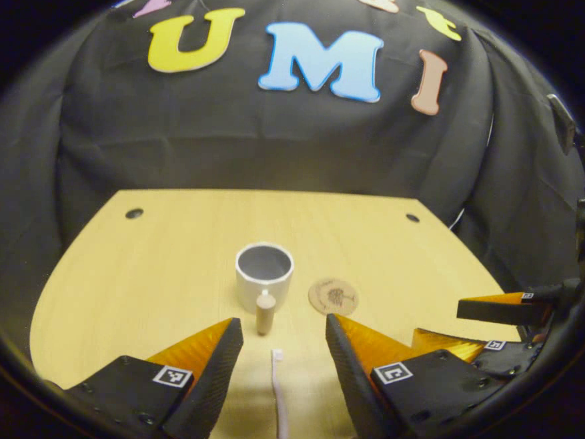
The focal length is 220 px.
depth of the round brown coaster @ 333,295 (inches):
15.6
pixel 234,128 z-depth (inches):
20.5
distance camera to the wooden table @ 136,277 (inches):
13.7
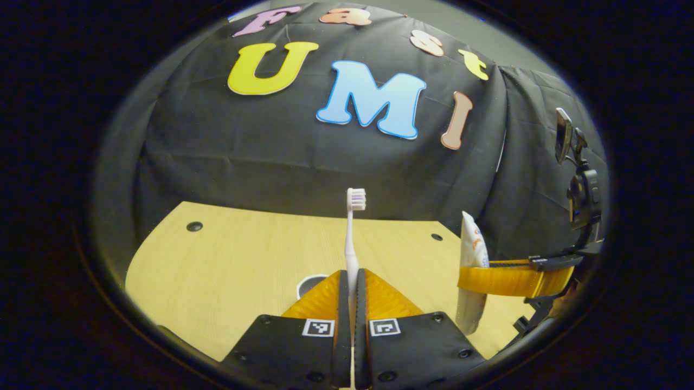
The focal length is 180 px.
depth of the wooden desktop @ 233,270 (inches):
11.6
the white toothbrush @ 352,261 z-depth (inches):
5.3
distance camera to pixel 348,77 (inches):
17.4
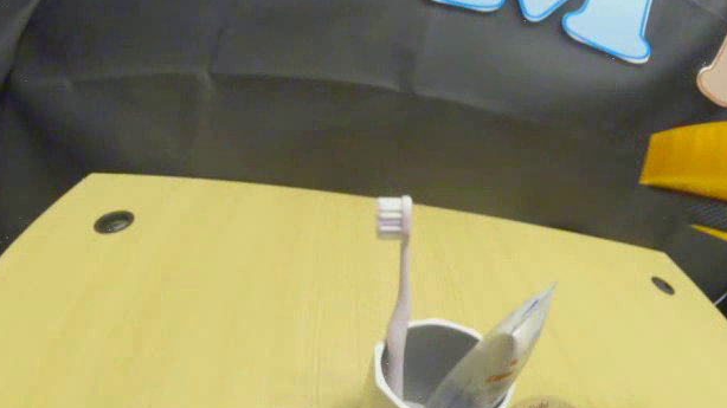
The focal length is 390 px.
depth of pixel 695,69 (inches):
17.8
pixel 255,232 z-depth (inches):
19.1
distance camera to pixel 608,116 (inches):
20.9
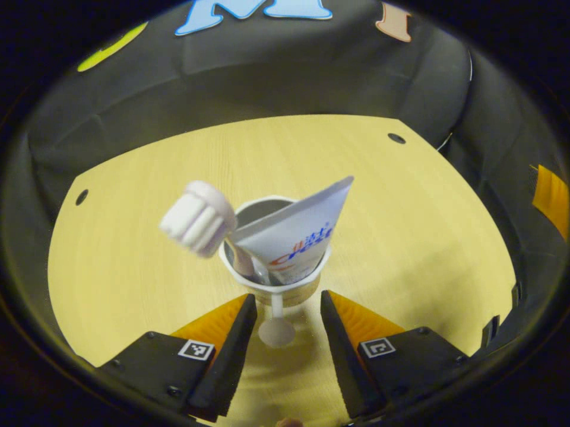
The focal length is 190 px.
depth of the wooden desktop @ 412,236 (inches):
10.3
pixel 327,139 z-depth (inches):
15.8
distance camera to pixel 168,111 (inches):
13.9
